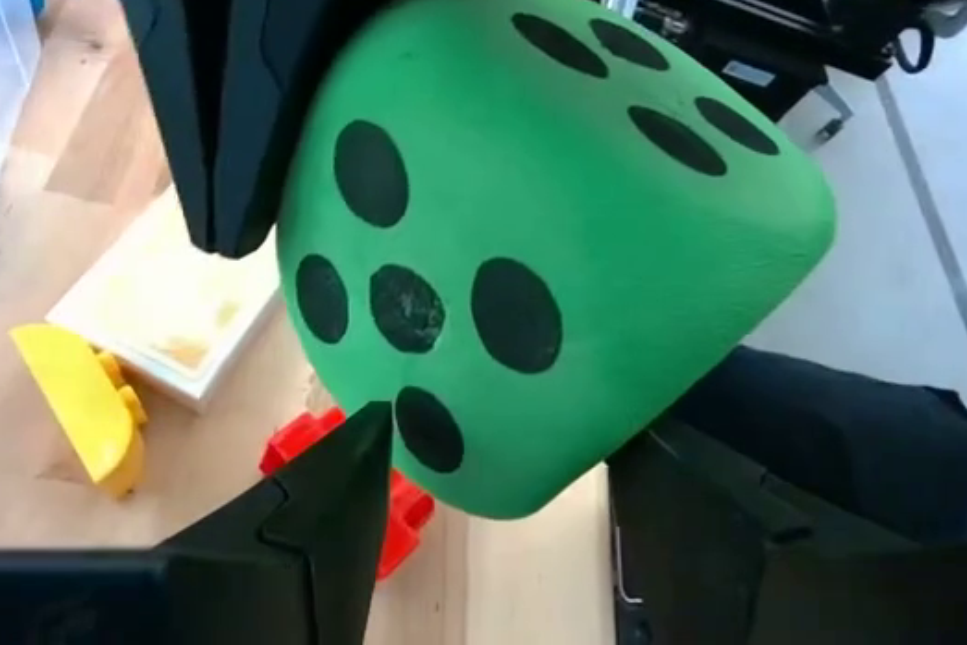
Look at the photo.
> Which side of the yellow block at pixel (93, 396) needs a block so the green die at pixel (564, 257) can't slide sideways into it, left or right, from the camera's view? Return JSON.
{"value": "right"}
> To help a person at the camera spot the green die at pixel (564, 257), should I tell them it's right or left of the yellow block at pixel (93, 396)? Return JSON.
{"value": "right"}
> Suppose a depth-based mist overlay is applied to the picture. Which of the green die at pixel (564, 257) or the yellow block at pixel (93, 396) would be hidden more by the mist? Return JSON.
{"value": "the yellow block"}
